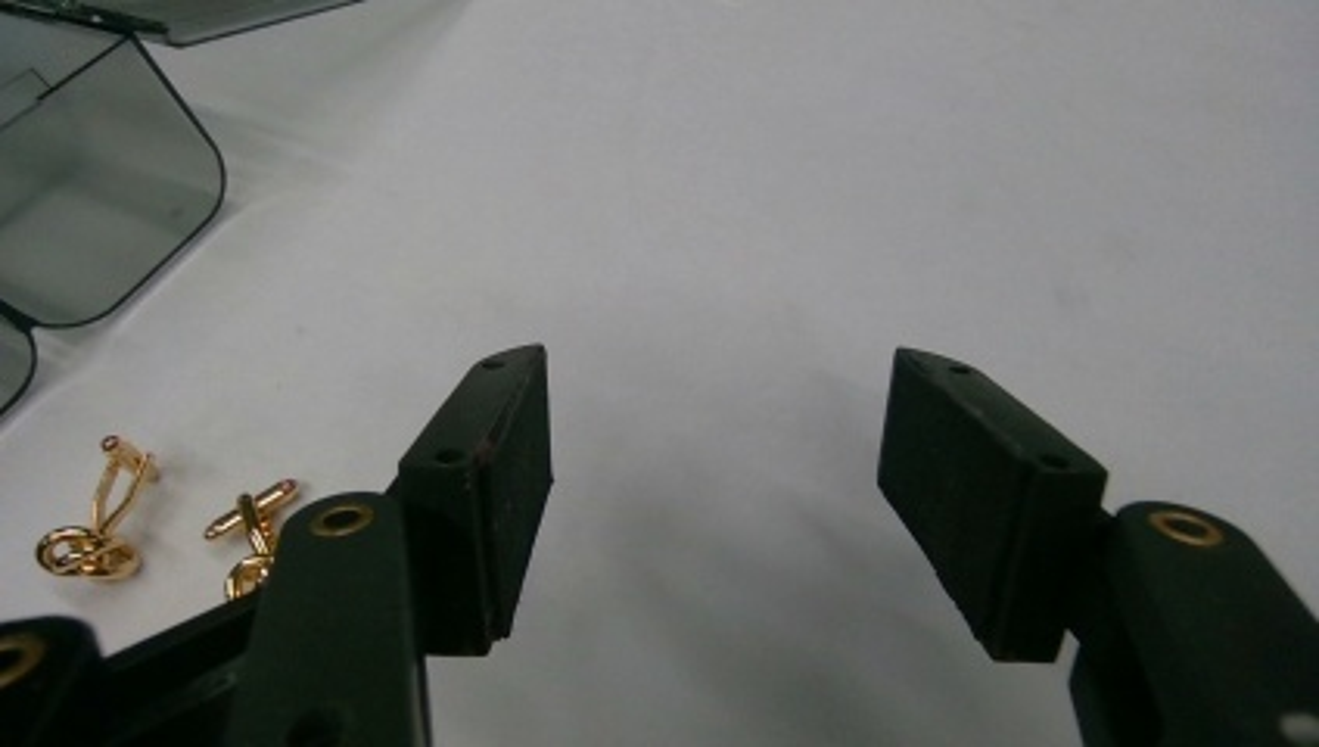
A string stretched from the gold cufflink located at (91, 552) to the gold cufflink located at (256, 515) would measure 2.8 cm.
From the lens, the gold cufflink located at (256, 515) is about 12.6 cm away.
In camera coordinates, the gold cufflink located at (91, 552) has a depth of 12.0 cm.
